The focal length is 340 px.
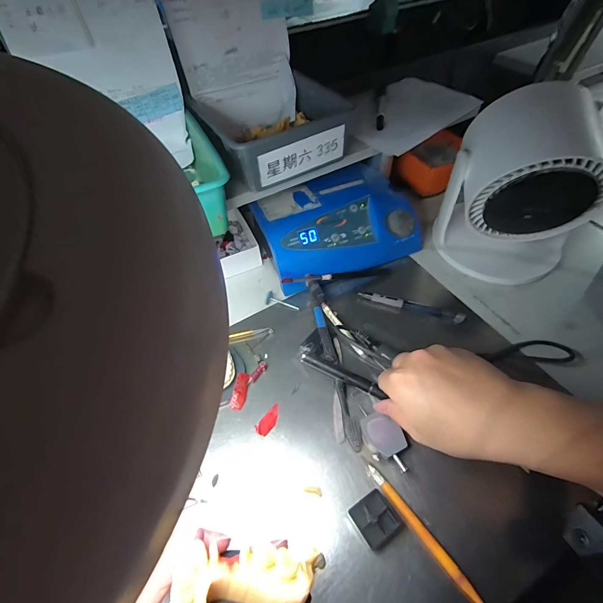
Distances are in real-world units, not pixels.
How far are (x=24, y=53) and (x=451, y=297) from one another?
0.542 metres

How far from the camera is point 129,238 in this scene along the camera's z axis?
0.331ft

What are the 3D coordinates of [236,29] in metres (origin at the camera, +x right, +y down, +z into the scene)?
(-0.082, -0.338, 0.422)

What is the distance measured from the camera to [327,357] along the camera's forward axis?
386mm

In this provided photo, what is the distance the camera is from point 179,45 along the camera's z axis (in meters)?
0.409

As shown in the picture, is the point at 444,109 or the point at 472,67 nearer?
the point at 444,109

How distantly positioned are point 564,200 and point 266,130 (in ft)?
1.190

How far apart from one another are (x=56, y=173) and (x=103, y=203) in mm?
14

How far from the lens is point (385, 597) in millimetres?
272

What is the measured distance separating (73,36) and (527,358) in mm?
596

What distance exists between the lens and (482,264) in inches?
18.55

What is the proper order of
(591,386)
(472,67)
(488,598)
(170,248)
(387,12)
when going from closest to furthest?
(170,248) < (488,598) < (591,386) < (472,67) < (387,12)

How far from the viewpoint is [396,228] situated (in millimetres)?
478

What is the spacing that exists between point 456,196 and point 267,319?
11.77 inches

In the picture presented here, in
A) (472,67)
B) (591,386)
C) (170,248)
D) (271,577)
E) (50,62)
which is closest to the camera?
(170,248)

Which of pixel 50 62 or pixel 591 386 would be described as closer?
pixel 50 62

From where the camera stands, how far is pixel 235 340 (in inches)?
16.48

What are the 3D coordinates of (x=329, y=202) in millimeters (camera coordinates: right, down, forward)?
(39, -137, 471)

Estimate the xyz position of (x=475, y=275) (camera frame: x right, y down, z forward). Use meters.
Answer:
(0.243, -0.037, 0.473)

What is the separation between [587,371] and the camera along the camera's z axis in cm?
38.1

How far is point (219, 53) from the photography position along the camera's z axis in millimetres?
426

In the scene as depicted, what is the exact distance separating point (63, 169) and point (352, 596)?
1.121 ft

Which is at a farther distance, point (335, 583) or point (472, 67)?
point (472, 67)
